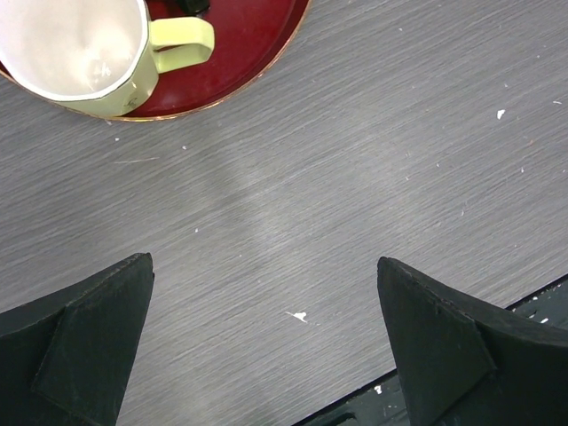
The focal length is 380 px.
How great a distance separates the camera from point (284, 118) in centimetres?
34.4

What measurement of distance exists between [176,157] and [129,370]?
0.759 ft

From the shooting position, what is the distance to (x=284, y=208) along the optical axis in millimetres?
353

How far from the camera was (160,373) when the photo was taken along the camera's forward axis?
34.7 cm

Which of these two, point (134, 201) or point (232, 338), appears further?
point (232, 338)

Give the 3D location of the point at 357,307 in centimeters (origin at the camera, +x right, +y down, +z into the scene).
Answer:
(7.2, 9.3, 37.8)

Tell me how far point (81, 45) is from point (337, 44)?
212 millimetres

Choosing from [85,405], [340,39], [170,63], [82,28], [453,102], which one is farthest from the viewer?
[453,102]

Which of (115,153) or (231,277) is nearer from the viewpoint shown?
(115,153)

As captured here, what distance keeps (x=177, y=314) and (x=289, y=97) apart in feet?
0.723

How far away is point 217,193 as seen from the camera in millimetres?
339

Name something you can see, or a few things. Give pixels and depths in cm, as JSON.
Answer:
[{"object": "pale yellow cup", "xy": [72, 44], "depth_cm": 23.2}]

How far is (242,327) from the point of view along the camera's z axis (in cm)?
35.7

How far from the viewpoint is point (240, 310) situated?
1.166 feet

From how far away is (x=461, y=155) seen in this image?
0.382 m

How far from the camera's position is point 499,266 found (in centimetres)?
40.5

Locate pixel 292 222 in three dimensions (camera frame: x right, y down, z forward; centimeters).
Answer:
(0.7, 0.9, 35.6)

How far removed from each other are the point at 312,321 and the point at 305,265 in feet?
0.184
